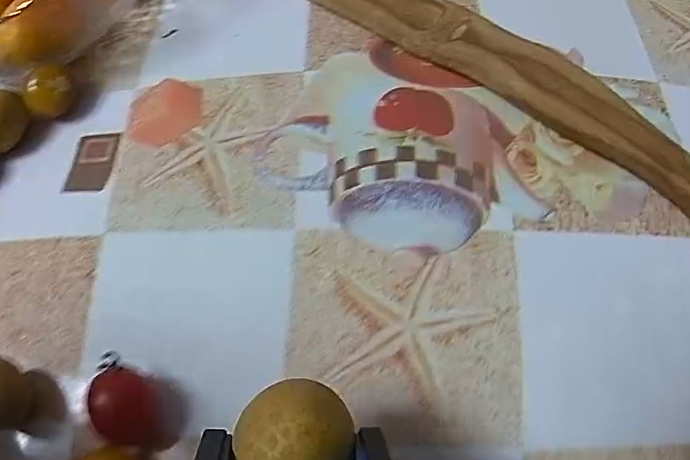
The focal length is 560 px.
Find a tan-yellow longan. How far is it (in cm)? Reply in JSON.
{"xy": [294, 455], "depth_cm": 10.4}
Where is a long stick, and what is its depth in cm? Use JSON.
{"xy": [486, 68], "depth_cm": 16.6}
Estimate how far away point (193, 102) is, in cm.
19.4
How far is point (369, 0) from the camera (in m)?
0.184
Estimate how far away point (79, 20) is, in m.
0.188
